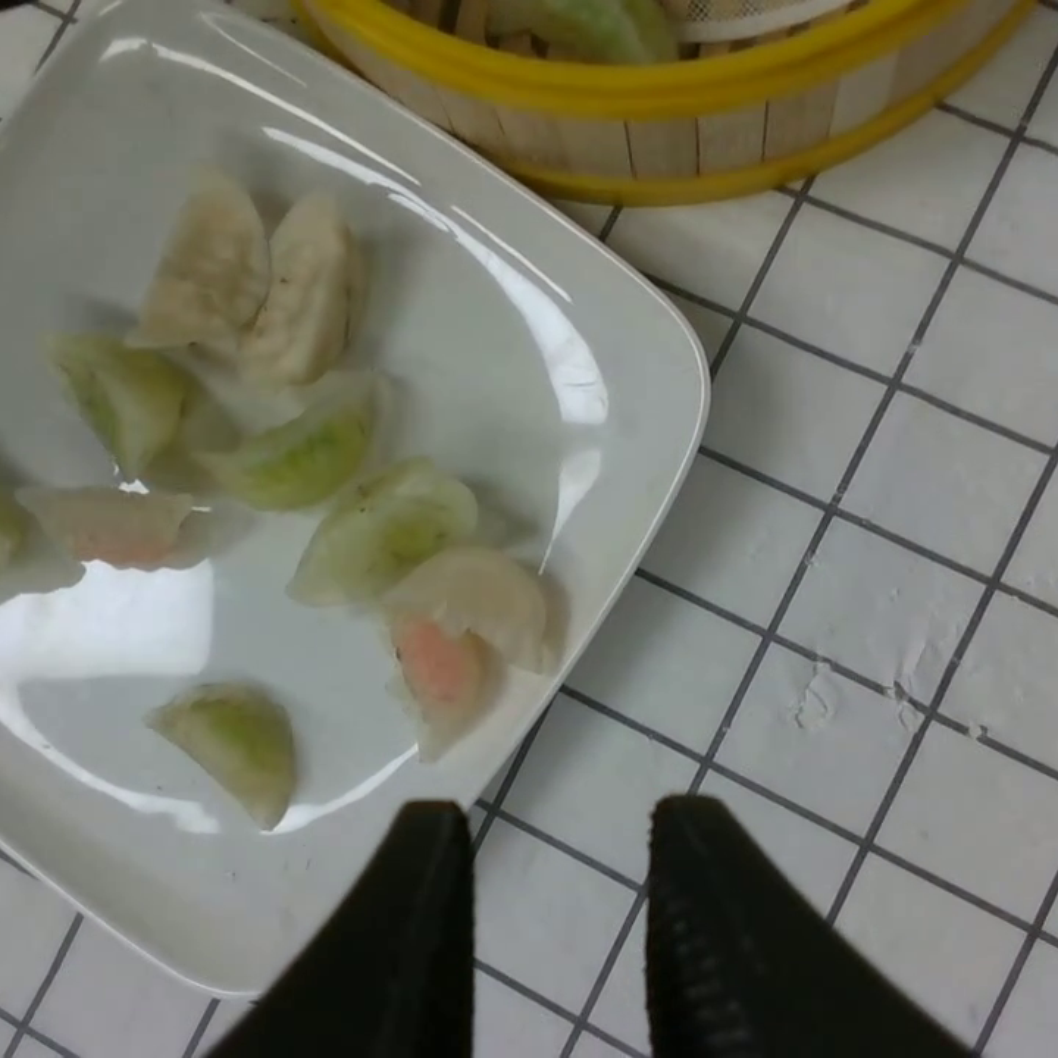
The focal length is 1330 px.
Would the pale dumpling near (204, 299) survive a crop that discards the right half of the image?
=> yes
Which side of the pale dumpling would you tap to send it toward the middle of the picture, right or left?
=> left
